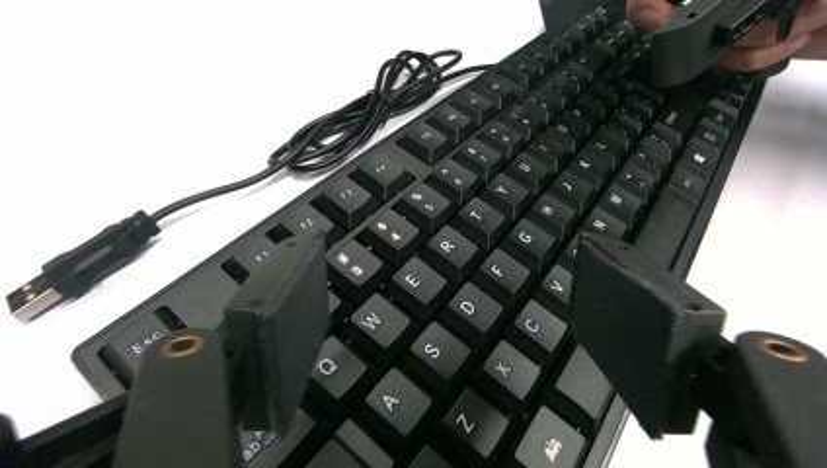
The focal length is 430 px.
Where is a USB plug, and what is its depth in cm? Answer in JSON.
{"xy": [86, 264], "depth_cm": 13.5}
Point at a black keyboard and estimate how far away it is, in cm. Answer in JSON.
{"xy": [558, 151], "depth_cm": 18.9}
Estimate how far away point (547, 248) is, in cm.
15.3
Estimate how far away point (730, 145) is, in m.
0.22
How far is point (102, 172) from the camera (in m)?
0.17
